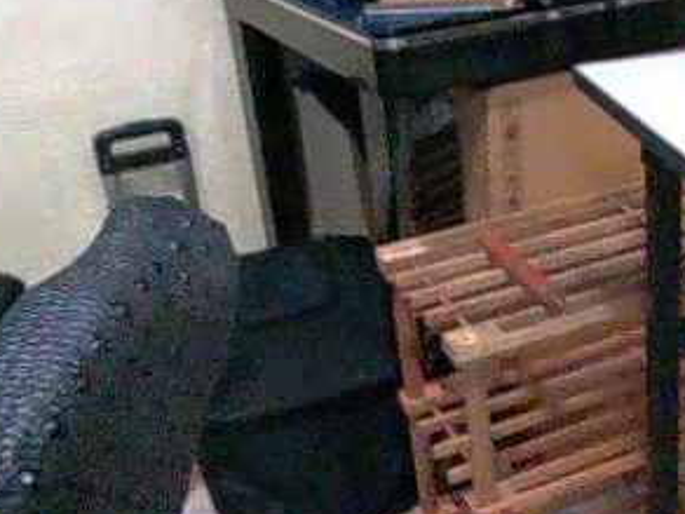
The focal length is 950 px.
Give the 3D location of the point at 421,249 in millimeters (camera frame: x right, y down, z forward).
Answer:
(86, -10, 1037)

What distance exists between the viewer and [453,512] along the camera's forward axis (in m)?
1.155

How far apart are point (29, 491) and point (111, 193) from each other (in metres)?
1.535

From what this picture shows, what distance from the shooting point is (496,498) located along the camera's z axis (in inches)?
37.05

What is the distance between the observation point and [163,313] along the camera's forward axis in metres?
0.088

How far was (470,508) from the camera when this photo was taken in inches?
37.18

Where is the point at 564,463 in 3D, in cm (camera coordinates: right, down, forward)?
(22.6, 20.8, 97.4)

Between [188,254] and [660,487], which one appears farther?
[660,487]

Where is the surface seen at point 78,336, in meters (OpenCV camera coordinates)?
(-0.019, 0.006, 0.076)

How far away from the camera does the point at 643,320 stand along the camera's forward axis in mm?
897

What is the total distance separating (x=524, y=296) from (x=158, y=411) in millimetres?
878

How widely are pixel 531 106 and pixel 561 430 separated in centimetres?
37.2

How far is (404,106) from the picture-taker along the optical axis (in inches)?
40.54

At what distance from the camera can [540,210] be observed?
3.528ft

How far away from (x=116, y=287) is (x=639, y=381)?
0.981 metres

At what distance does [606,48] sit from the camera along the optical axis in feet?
3.351

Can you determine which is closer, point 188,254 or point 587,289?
point 188,254

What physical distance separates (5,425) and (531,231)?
102.9 centimetres

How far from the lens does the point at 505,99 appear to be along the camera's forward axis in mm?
1086

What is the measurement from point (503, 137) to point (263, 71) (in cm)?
55.4
